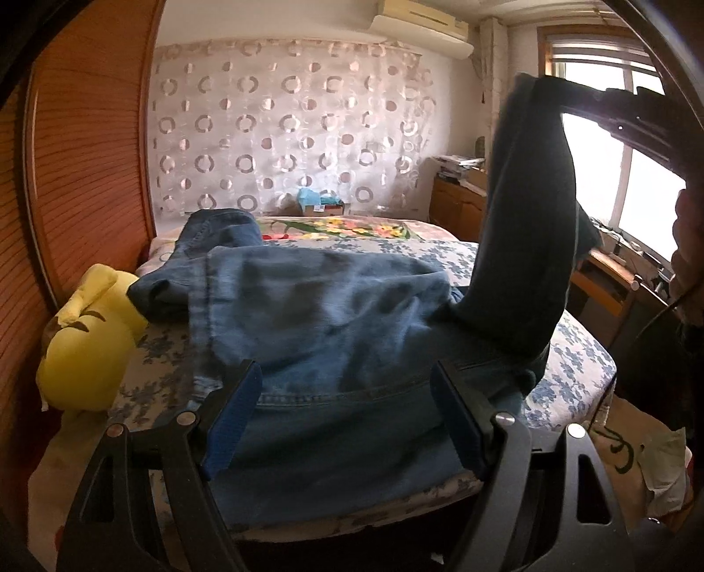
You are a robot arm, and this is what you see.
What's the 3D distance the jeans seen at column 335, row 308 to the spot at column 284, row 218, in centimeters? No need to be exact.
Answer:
123 centimeters
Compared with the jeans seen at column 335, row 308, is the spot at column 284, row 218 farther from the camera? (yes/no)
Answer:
yes
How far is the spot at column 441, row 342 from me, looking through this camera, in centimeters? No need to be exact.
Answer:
24 centimeters
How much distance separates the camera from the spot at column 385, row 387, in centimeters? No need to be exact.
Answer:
20 centimeters
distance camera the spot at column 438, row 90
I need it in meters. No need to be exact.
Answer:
1.64 meters
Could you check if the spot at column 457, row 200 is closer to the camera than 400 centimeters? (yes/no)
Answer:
yes
